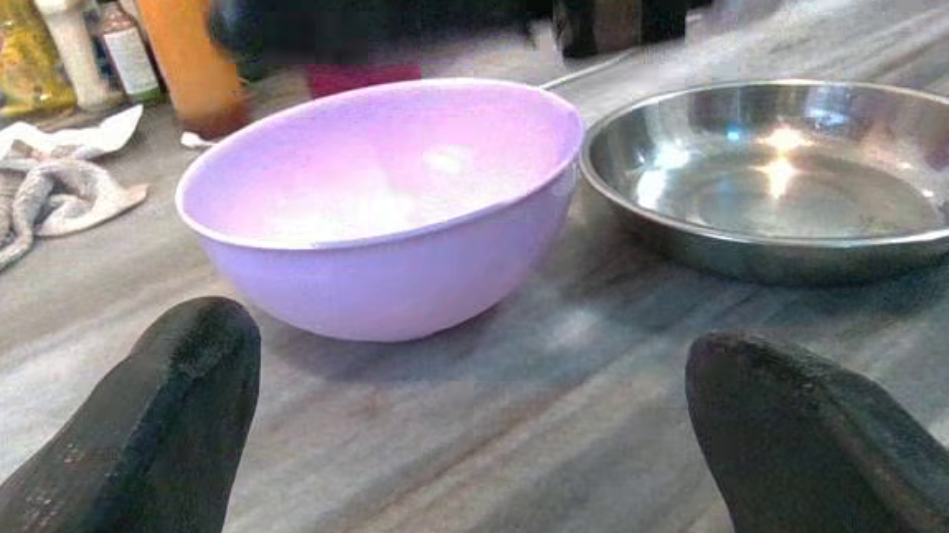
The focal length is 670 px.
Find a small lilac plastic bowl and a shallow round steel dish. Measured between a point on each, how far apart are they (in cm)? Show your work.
Small lilac plastic bowl: at (388, 202), depth ≈ 29.3 cm
Shallow round steel dish: at (776, 179), depth ≈ 28.2 cm
Difference across the image ≈ 16.7 cm
Depth difference = 29.3 − 28.2 = 1.1 cm
Total distance = √(difference across the image² + depth difference²) = √(16.7² + 1.1²) = 16.7 cm
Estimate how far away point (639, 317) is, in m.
0.228
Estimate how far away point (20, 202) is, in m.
0.362
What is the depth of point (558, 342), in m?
0.224
